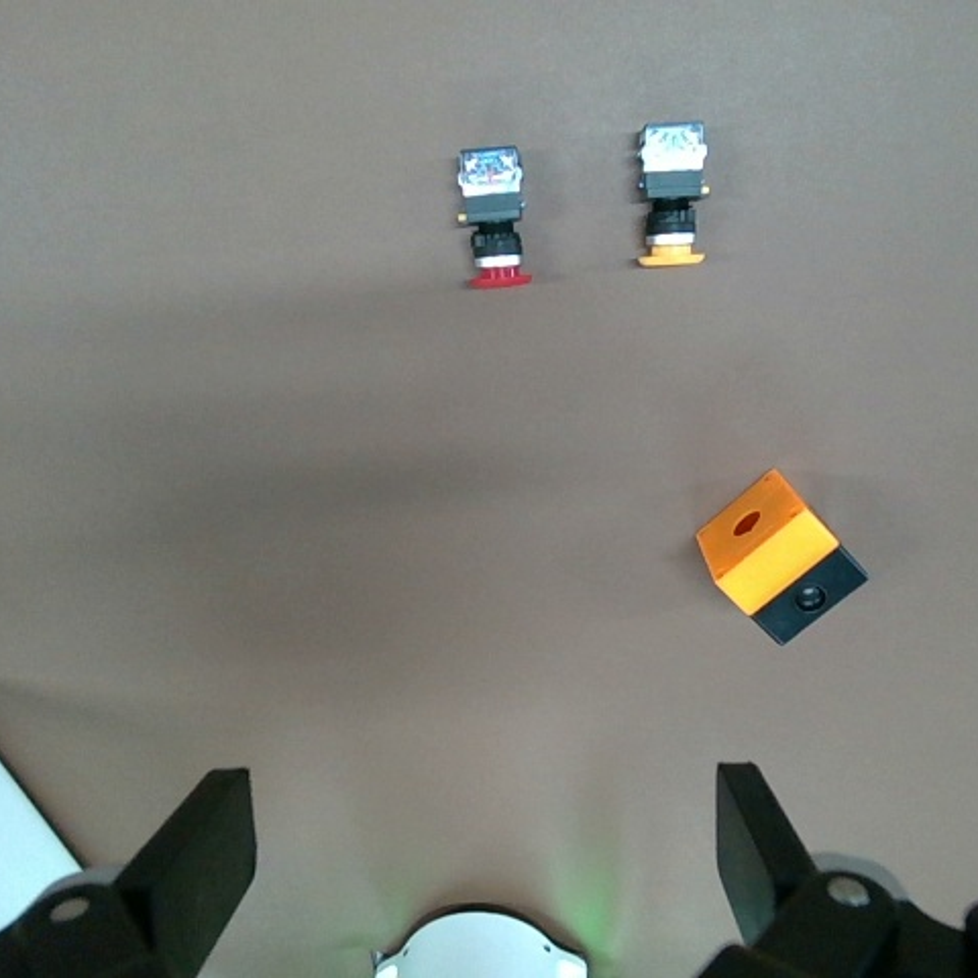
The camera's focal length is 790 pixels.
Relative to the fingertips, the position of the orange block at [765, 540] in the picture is higher.
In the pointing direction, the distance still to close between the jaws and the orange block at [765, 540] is 31.6 cm.
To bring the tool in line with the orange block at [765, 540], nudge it right.
